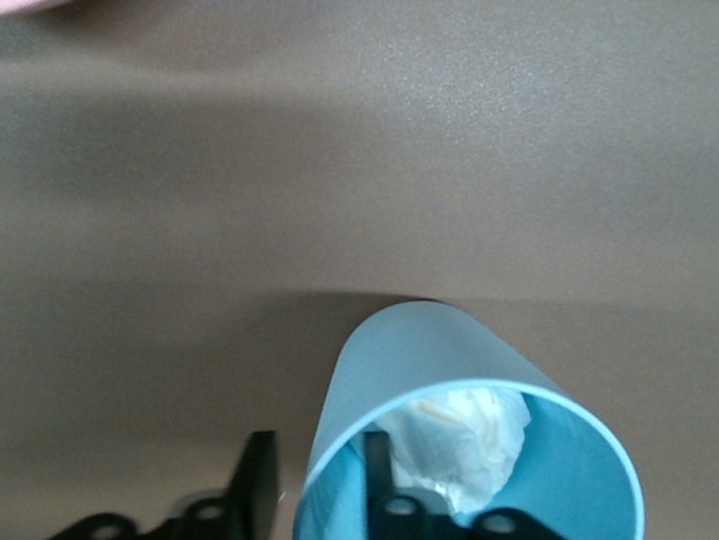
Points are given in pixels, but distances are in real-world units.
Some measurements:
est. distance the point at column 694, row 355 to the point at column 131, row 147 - 211 mm
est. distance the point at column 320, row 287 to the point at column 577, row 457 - 95 mm
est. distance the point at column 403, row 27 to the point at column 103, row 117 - 99 mm
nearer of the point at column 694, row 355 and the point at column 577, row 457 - The point at column 577, row 457
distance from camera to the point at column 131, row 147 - 182 mm
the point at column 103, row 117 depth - 179 mm
